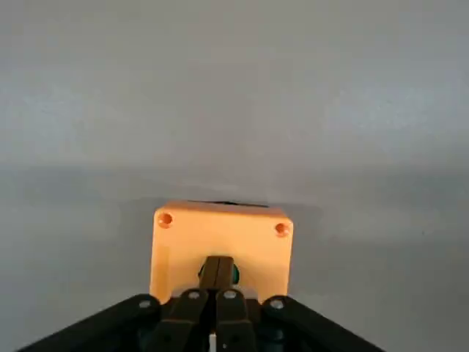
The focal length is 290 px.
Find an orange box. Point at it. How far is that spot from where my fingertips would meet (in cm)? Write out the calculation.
Where the fingertips would meet: pixel (220, 272), depth ≈ 15.6 cm
Orange box: pixel (193, 231), depth ≈ 16.4 cm
Ahead = object depth - fingertip depth = 16.4 - 15.6 = 0.8 cm
Right of the fingertips ≈ -1.6 cm
Down from the fingertips ≈ -2.1 cm
Distance = √(ahead² + right² + down²) = √(0.8² + (-1.6)² + (-2.1)²) = 2.8 cm
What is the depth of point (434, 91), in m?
0.22
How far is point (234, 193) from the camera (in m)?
0.23
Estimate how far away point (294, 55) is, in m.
0.22
